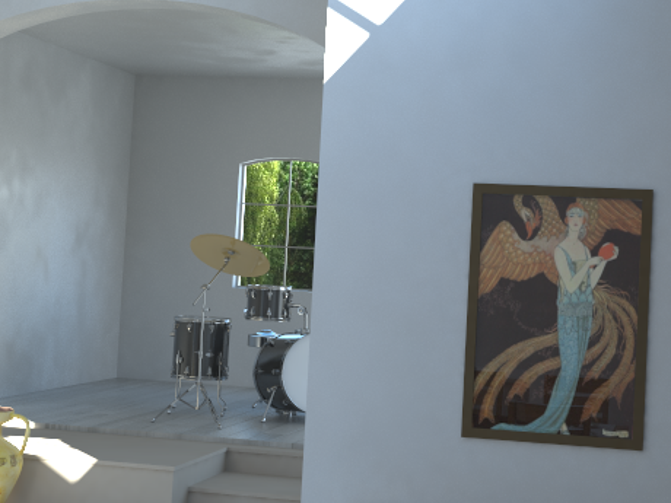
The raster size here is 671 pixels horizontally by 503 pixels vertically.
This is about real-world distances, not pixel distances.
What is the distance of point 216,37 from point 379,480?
5.57m

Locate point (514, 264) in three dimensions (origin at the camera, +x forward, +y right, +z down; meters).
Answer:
(5.29, 0.74, 0.05)

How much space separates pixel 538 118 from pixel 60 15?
336cm

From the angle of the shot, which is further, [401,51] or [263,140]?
[263,140]

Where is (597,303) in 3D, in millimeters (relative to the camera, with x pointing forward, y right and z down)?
(5198, 1061, 213)

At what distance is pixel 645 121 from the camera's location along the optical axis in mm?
5167

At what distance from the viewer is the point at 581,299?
5.21m

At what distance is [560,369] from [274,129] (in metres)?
7.45

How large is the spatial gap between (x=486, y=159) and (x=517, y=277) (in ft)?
1.66

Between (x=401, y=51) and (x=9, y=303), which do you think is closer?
(x=401, y=51)

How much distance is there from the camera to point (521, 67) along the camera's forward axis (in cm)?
530

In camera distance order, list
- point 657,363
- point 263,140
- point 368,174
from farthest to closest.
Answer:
point 263,140 > point 368,174 > point 657,363

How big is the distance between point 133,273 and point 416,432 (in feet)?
25.1

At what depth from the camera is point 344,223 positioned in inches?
216

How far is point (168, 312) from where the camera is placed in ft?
41.3

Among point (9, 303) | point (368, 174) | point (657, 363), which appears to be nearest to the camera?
point (657, 363)

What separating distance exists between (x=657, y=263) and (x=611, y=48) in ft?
2.93

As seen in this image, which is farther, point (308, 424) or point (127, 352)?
point (127, 352)

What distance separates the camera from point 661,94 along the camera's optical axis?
515 centimetres

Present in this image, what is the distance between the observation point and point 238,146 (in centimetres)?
1243

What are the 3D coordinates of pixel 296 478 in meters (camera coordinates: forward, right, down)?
(8.46, -0.24, 1.47)

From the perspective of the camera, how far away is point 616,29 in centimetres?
520

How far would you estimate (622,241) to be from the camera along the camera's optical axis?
5.18m
